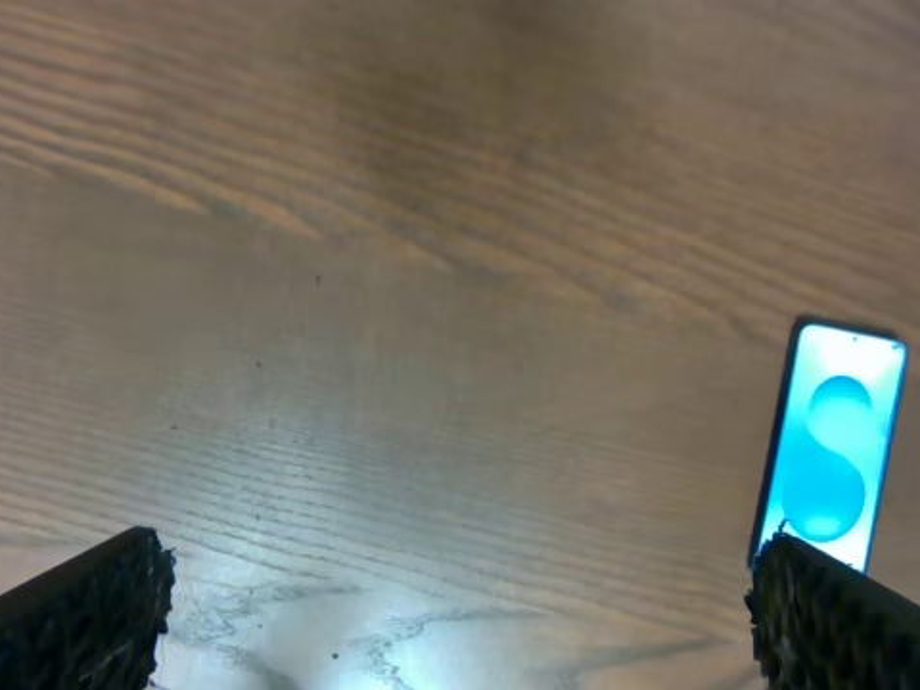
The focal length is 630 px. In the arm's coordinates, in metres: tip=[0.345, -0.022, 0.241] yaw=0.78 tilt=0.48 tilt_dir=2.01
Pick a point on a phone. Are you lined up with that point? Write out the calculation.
Phone: at (842, 376)
Spot straight below the gripper: (384, 405)
Offset right in the image ≈ 0.274 m
Offset up in the image ≈ 0.018 m
Image right, in the arm's axes = (cos(yaw), sin(yaw)) = (cos(0.78), sin(0.78)) = (0.711, 0.703)
Image up, in the arm's axes = (-sin(yaw), cos(yaw)) = (-0.703, 0.711)
Move = offset right × image right + offset up × image up = 0.274 × (0.711, 0.703) + 0.018 × (-0.703, 0.711) = (0.182, 0.205) m
Target = tip + move = (0.345, -0.022) + (0.182, 0.205) = (0.527, 0.183) m
Length of the move = √(0.182² + 0.205²) = 0.274 m
Lined up (within 0.02 m)? 0.274 ≥ 0.02, so no
